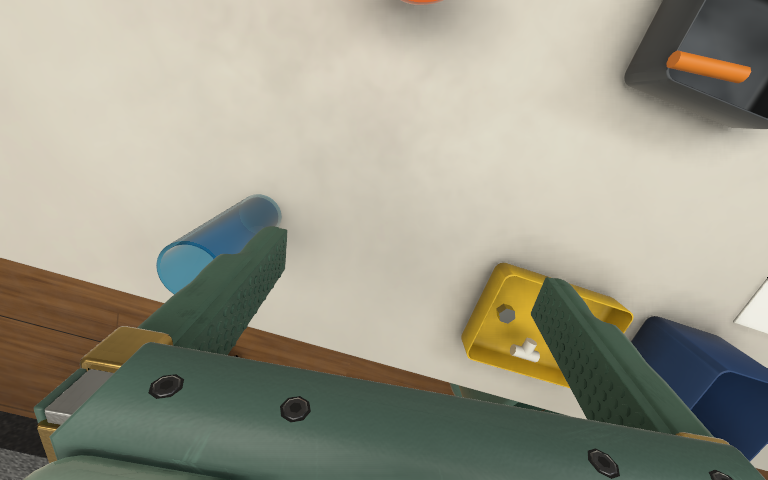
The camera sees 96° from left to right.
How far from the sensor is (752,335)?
16.29 inches

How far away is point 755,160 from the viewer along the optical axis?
1.129ft

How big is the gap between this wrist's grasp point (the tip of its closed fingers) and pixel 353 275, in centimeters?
24.1

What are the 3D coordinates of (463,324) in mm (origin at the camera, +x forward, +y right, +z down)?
(408, 93, 99)

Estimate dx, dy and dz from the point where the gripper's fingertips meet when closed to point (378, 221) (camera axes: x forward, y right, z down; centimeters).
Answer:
(21.4, -1.8, -3.4)

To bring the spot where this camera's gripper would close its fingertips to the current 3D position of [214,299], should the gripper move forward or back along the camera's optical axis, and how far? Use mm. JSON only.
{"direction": "back", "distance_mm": 55}

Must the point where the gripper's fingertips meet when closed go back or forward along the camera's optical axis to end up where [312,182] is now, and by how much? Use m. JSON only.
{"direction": "forward", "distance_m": 0.200}

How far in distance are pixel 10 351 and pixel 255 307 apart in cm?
190.6

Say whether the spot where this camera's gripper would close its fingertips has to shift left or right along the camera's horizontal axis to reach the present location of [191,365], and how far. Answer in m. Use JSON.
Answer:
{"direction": "left", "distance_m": 0.046}

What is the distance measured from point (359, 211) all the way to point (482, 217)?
129mm

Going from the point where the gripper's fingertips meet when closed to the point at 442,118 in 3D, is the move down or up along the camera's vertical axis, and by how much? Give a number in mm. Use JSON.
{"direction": "up", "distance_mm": 130}

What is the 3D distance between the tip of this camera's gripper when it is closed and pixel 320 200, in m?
0.227

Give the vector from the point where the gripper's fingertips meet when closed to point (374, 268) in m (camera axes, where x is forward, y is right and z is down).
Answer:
(0.232, -0.023, 0.017)

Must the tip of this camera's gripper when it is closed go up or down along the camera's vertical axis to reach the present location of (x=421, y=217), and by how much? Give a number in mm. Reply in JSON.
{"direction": "up", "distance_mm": 38}

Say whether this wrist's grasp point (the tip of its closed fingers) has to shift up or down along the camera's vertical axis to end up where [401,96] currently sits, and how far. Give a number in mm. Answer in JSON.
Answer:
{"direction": "up", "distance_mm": 148}

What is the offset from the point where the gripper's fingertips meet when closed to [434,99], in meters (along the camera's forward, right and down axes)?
(0.173, 0.035, -0.146)

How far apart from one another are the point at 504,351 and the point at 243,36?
42.8cm

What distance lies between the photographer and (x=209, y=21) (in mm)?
303

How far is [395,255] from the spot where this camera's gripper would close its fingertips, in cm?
22.7

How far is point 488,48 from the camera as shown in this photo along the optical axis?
1.019ft
